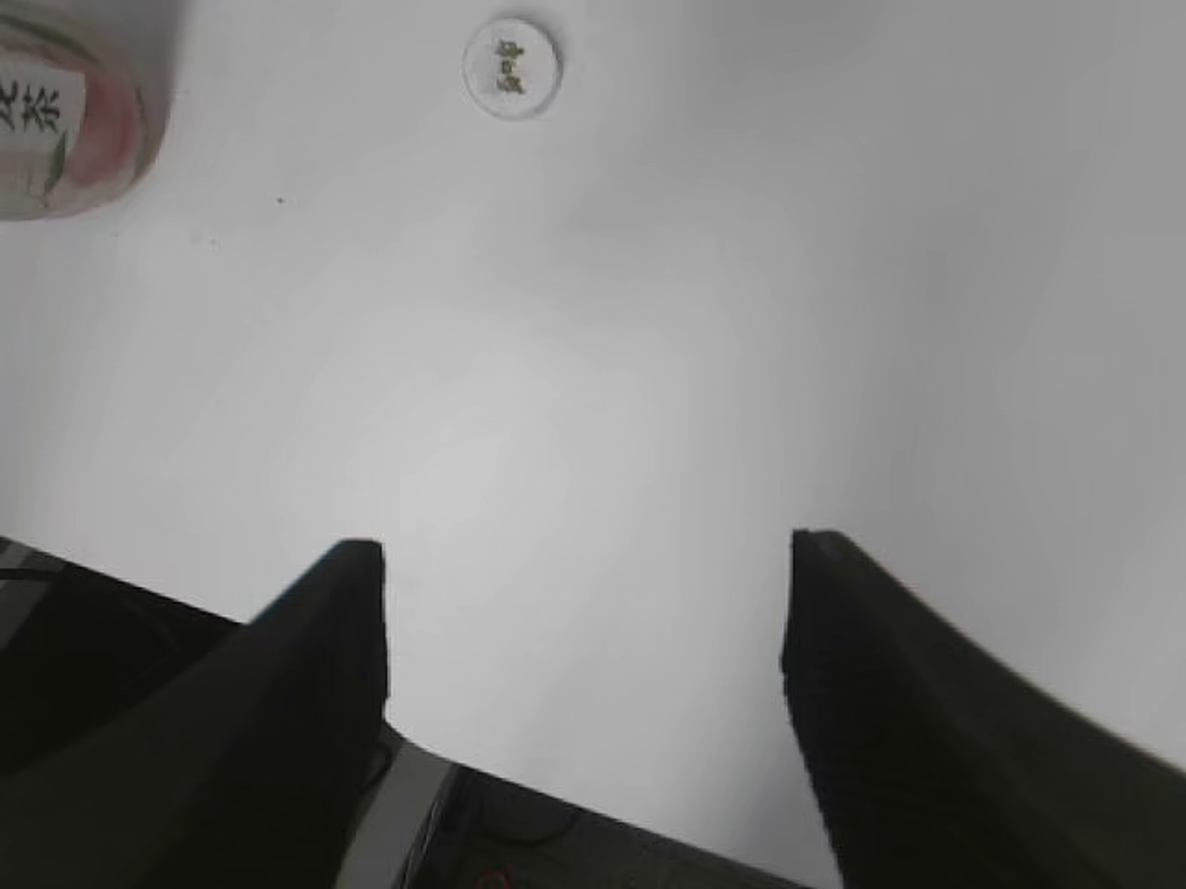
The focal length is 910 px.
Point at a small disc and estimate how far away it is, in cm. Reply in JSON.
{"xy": [512, 67], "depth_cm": 27.9}
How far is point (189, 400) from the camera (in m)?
0.317
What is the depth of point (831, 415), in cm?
30.7
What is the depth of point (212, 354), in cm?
31.2
